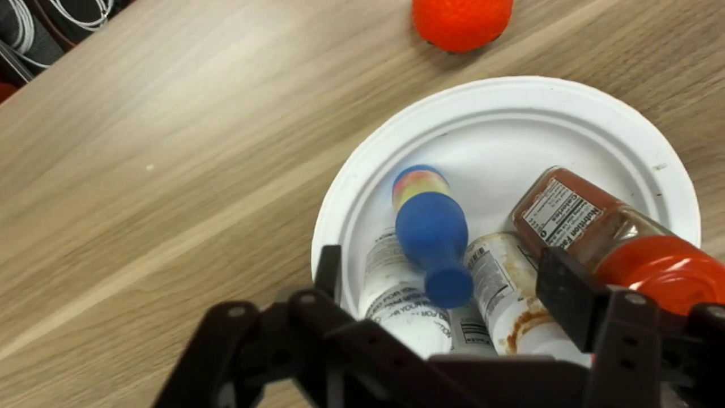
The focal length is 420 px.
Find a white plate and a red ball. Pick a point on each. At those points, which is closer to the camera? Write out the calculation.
White plate: at (499, 128), depth ≈ 22.6 cm
Red ball: at (459, 24), depth ≈ 18.2 cm
Depths: 18.2 < 22.6
Closer to the camera: red ball
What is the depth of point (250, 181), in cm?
25.1
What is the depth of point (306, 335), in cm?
10.8
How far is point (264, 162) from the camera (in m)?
0.247
